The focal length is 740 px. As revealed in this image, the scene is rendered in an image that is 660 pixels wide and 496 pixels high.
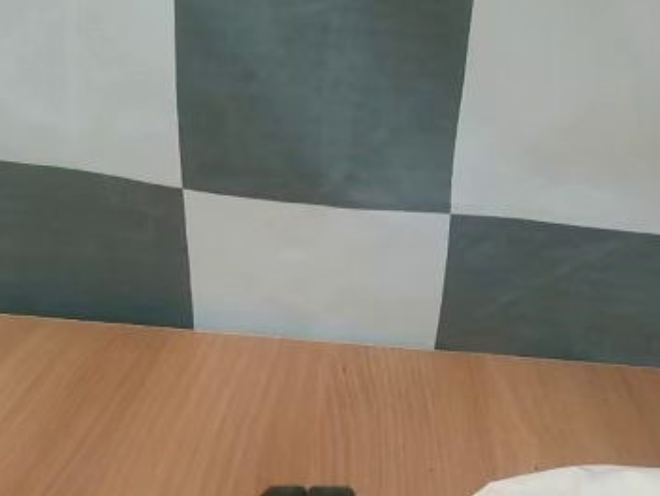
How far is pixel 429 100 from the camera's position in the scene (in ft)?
1.302

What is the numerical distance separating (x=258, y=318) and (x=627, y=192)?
229 millimetres

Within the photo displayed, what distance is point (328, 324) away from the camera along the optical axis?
0.449m

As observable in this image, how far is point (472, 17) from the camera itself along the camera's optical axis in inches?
14.76

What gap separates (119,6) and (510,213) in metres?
0.234

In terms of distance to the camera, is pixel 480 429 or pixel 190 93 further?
pixel 190 93

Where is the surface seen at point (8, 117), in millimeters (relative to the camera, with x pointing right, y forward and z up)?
(-177, 426, 71)

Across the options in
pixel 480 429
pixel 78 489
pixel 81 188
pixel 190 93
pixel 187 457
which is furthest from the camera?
pixel 81 188

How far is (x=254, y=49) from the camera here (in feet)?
1.286

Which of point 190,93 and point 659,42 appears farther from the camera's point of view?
point 190,93

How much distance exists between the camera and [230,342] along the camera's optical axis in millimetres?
444

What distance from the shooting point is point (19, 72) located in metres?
0.414

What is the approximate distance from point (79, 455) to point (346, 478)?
0.127 meters

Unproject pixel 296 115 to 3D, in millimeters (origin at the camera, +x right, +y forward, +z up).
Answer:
(-17, 403, 70)

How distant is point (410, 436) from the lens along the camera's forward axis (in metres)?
0.365

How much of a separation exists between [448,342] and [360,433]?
0.337ft

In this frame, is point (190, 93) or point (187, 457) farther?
point (190, 93)

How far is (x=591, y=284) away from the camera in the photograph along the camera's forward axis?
42.5 centimetres

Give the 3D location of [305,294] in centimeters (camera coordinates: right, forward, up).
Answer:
(-1.4, 44.3, -2.8)

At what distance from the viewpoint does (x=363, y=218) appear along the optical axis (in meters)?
0.422

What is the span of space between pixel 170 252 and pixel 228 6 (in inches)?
5.69

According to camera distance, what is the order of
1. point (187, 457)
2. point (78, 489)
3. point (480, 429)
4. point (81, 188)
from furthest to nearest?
1. point (81, 188)
2. point (480, 429)
3. point (187, 457)
4. point (78, 489)

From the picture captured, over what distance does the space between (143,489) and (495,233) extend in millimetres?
234
